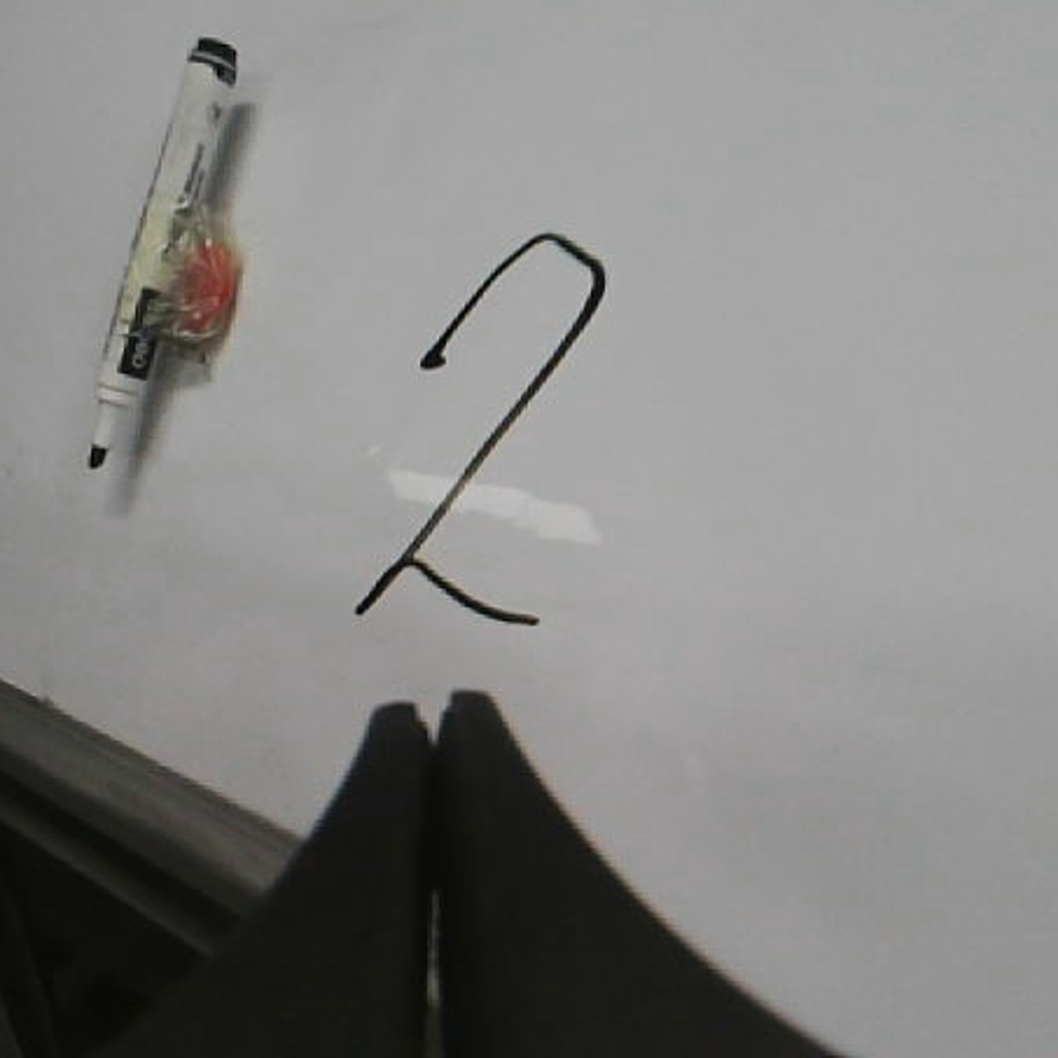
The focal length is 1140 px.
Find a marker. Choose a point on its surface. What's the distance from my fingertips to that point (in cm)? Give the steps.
Where the fingertips would meet: pixel (443, 783), depth ≈ 11.7 cm
Marker: pixel (176, 195), depth ≈ 35.6 cm
Forward = object depth - fingertip depth = 35.6 - 11.7 = 23.9 cm
Right of the fingertips ≈ -8.1 cm
Down from the fingertips ≈ -11.8 cm
Total distance = √(forward² + right² + down²) = √(23.9² + (-8.1)² + (-11.8)²) = 27.9 cm
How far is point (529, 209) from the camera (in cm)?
30.4
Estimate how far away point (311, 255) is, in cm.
34.7
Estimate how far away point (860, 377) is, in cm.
24.6
